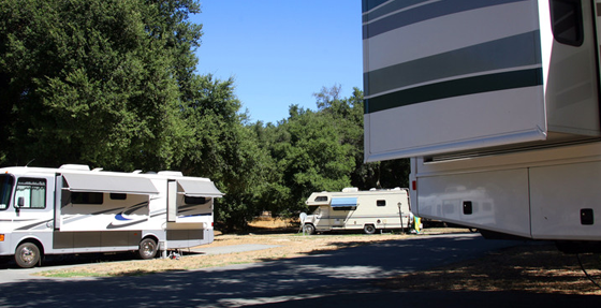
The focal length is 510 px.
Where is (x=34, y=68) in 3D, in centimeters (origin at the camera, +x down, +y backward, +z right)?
(-289, -1695, -896)

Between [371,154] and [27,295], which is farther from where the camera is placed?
[27,295]

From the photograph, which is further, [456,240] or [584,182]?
[456,240]

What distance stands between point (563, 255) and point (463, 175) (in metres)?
9.06

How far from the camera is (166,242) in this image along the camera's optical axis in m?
17.3

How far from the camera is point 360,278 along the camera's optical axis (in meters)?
11.1

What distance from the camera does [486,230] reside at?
543 centimetres

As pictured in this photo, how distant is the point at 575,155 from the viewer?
436cm

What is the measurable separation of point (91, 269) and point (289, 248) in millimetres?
7552

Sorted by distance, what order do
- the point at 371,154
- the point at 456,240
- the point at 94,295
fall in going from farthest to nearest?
the point at 456,240, the point at 94,295, the point at 371,154

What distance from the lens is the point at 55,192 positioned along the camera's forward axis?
14.9 meters

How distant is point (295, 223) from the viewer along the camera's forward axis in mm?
39234

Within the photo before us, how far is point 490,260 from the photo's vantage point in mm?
13156

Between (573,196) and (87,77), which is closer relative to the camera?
(573,196)

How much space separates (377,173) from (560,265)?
28.3 metres

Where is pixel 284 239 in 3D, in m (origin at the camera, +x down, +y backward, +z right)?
(4.16, -24.65, -0.76)

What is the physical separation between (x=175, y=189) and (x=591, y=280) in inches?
512

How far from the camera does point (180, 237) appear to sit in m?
17.8

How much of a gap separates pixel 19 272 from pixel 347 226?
1887cm

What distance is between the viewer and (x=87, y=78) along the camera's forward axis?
54.4ft

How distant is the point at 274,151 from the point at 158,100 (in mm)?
20152

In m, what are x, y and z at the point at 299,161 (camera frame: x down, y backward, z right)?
(0.52, -35.07, -0.04)

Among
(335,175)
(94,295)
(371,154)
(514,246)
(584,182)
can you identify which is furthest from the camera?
(335,175)
